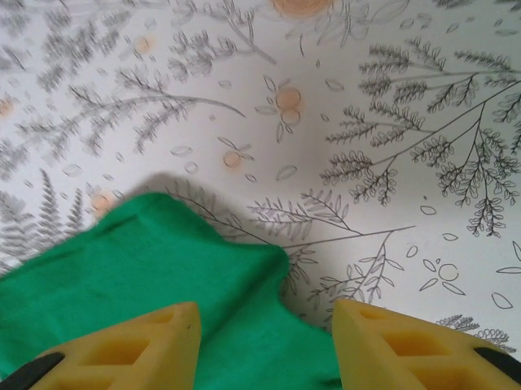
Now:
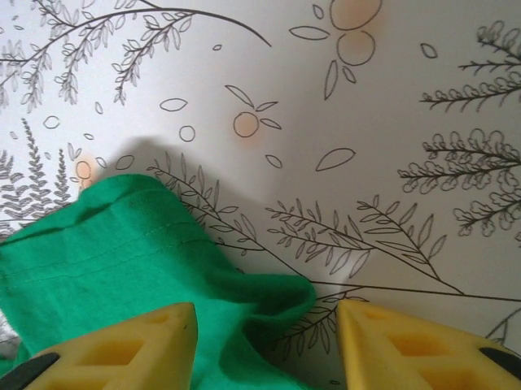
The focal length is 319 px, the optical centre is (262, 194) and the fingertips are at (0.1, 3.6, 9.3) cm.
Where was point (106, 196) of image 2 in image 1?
[131, 209]
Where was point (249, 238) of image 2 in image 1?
[237, 228]
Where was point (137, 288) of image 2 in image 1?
[151, 281]
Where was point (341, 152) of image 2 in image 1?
[289, 168]
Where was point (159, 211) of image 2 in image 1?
[176, 214]
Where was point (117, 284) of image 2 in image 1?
[131, 283]
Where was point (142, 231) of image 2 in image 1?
[162, 232]
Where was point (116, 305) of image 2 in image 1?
[127, 302]
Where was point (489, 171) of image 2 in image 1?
[360, 169]
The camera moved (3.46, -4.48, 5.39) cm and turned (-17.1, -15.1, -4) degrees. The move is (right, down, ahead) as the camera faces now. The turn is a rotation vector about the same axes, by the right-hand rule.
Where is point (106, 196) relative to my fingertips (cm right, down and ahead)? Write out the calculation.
Match in image 1: (131, 209)
Lens distortion: small
With the camera's turn undone = (131, 209) rotated by (17.1, 15.1, 4) degrees = (222, 108)
Disparity in x = 222 − 106 = 116 px
Pixels from centre = 222 − 262 = -40 px
Depth = (focal length × move right − pixels from centre × move ahead) ÷ disparity = (319 × 3.46 − (-40) × 5.39) ÷ 116 = (1103.74 − (-215.6)) ÷ 116 = 1319.34 ÷ 116 = 11.4 cm
Right of the camera = (x − centre x) × depth ÷ focal length = (106 − 262) × 11.4 ÷ 319 = -5.6 cm
Down from the camera = (y − centre y) × depth ÷ focal length = (196 − 194) × 11.4 ÷ 319 = 0.1 cm
Offset = (right, down, depth) − fingertips = (-5.6, 0.1, 11.4) − (0.1, 3.6, 9.3) = (-5.7, -3.5, 2.1) cm
Is that point where the fingertips would close? no
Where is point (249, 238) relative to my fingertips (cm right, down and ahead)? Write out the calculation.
Match in image 1: (237, 228)
Lens distortion: small
With the camera's turn undone = (237, 228) rotated by (17.1, 15.1, 4) degrees = (324, 132)
Disparity in y = 132 − 238 = -106 px
Pixels from centre = 132 − 194 = -62 px
Depth = (focal length × move down − pixels from centre × move ahead) ÷ disparity = (319 × (-4.48) − (-62) × 5.39) ÷ (-106) = (-1429.12 − (-334.18)) ÷ (-106) = -1094.94 ÷ (-106) = 10.3 cm
Right of the camera = (x − centre x) × depth ÷ focal length = (249 − 262) × 10.3 ÷ 319 = -0.4 cm
Down from the camera = (y − centre y) × depth ÷ focal length = (238 − 194) × 10.3 ÷ 319 = 1.4 cm
Offset = (right, down, depth) − fingertips = (-0.4, 1.4, 10.3) − (0.1, 3.6, 9.3) = (-0.5, -2.2, 1.0) cm
Is that point where the fingertips would close? no
